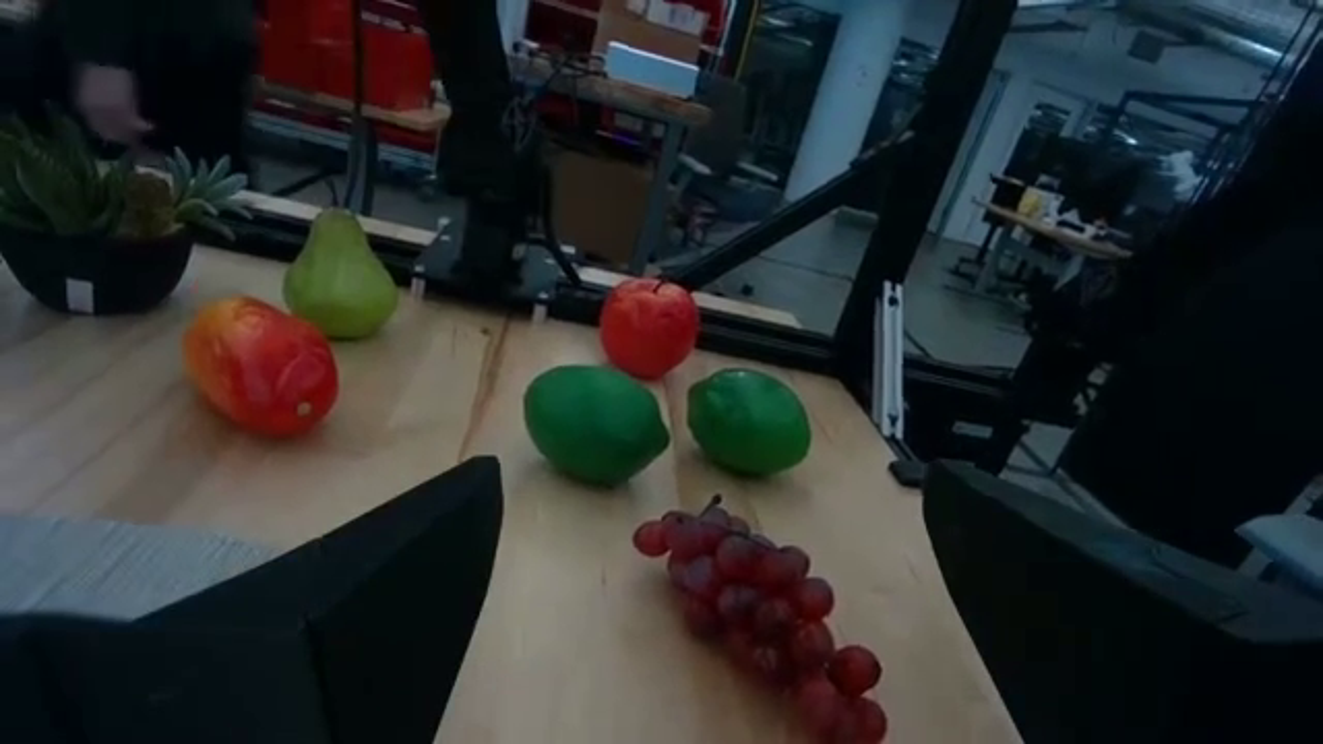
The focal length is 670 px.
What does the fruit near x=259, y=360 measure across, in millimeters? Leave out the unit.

63

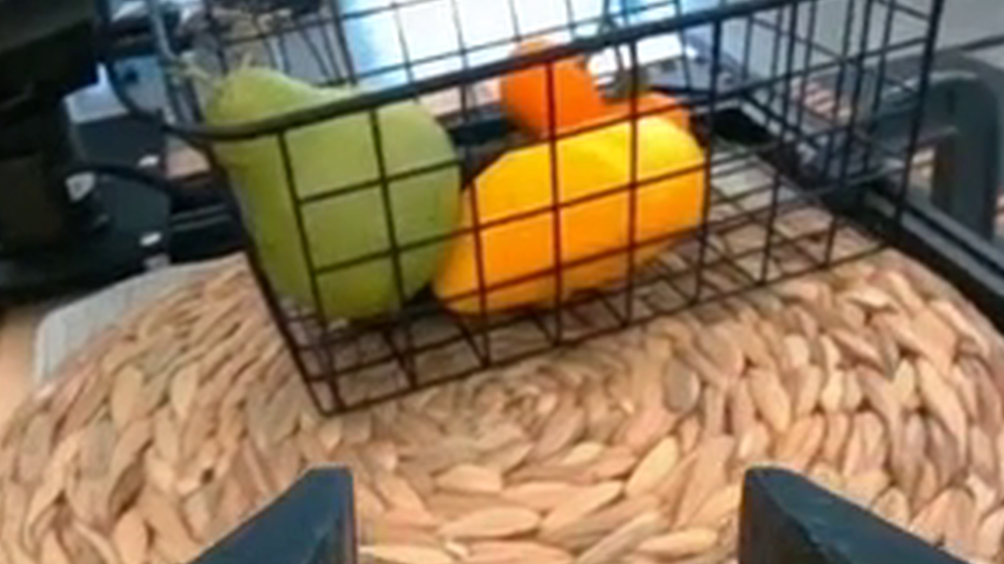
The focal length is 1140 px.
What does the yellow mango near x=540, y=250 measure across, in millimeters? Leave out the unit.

55

